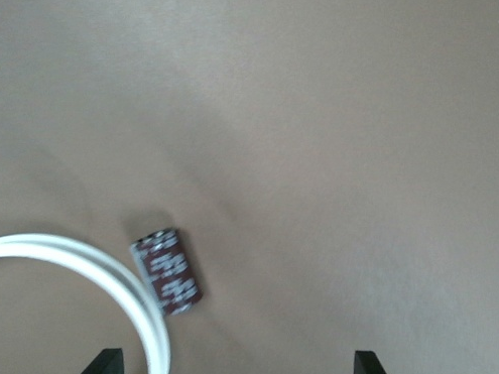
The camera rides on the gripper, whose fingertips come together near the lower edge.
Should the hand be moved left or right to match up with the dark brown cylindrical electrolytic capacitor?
left
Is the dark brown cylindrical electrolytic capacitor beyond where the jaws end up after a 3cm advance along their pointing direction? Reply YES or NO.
YES
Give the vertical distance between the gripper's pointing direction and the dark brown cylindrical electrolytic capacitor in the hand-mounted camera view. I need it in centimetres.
up by 3.9cm
